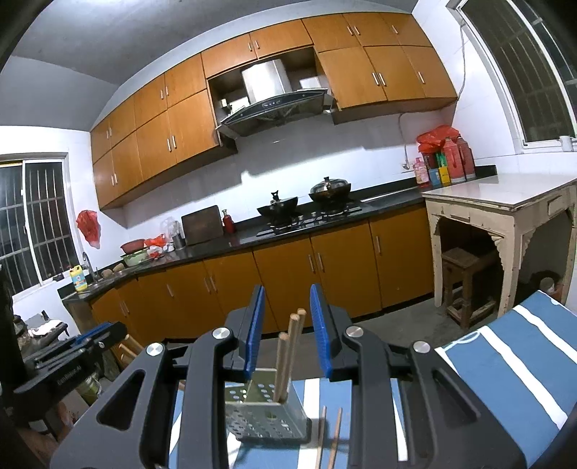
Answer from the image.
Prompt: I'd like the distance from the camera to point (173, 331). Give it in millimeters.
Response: 1678 mm

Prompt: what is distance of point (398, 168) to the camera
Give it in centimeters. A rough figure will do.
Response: 172 cm

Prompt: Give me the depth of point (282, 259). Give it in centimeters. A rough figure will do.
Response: 141 cm

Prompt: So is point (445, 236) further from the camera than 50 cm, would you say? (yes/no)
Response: yes

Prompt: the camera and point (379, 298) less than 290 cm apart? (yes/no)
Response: yes

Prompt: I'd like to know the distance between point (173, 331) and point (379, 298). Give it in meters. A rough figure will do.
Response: 1.74 m

